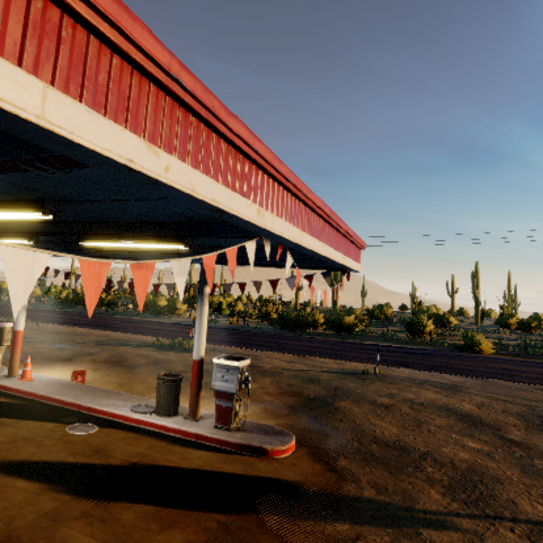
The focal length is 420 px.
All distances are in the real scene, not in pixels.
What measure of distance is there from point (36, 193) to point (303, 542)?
19.3 feet

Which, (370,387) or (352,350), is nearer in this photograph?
(370,387)

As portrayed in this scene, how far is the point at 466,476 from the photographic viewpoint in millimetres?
8949

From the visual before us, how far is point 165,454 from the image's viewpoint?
8502mm

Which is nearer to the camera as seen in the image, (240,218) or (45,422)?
(240,218)

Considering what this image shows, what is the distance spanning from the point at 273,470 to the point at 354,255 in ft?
16.8

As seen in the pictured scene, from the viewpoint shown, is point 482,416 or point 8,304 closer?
point 482,416

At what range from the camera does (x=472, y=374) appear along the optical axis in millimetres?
18496

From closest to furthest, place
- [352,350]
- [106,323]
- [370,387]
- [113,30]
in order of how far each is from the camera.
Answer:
[113,30]
[370,387]
[352,350]
[106,323]

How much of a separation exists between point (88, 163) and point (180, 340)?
18794 mm

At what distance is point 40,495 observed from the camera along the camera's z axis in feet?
21.1

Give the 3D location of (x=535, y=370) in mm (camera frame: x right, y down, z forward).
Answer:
(11786, 4294, 21003)

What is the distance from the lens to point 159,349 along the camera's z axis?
64.1ft

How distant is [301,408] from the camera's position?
12.5 m

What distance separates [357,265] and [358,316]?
107ft

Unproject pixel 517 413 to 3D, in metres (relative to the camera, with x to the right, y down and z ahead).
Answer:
(6.94, 3.96, 13.38)

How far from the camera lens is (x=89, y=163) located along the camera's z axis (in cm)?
227

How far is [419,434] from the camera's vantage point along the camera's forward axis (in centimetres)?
1117

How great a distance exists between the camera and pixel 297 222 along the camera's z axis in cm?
570

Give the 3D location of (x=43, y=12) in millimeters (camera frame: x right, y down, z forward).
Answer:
(-1028, -1173, 1689)

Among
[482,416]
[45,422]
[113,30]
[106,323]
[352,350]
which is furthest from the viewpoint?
[106,323]

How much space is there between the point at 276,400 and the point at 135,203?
367 inches

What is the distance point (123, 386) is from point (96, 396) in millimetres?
1995
